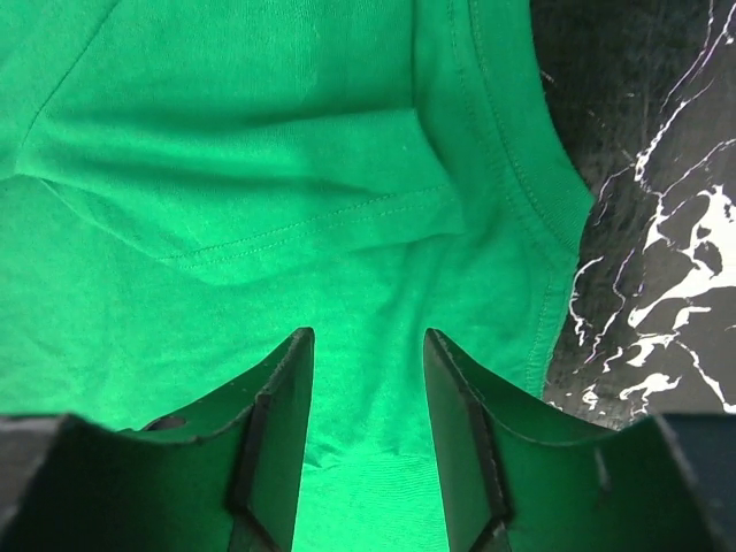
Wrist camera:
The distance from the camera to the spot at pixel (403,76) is 157 mm.
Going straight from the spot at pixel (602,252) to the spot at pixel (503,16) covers 91 mm.
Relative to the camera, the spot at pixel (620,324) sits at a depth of 181 mm.
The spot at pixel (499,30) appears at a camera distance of 143 mm.
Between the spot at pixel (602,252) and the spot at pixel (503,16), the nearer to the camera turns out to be the spot at pixel (503,16).
